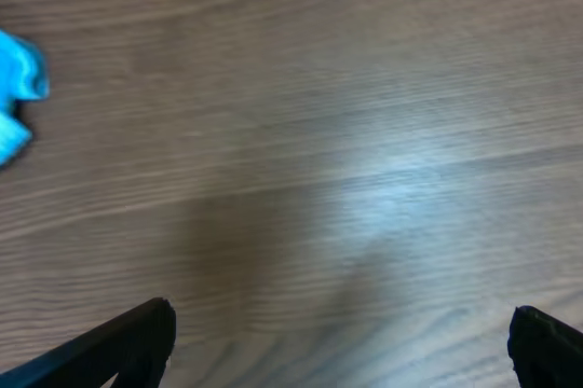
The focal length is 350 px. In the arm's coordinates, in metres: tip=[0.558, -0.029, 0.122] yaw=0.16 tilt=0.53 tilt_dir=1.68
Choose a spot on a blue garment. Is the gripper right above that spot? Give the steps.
Blue garment: at (23, 77)
Spot straight below the gripper: (336, 262)
Offset right in the image ≈ -0.186 m
Offset up in the image ≈ 0.109 m
Image right, in the arm's axes = (cos(yaw), sin(yaw)) = (cos(0.16), sin(0.16)) = (0.987, 0.159)
Image up, in the arm's axes = (-sin(yaw), cos(yaw)) = (-0.159, 0.987)
Move = offset right × image right + offset up × image up = -0.186 × (0.987, 0.159) + 0.109 × (-0.159, 0.987) = (-0.201, 0.078) m
Target = tip + move = (0.558, -0.029) + (-0.201, 0.078) = (0.357, 0.049) m
Distance to move = √((-0.201)² + 0.078²) = 0.216 m
Lined up (within 0.02 m)? 0.216 ≥ 0.02, so no
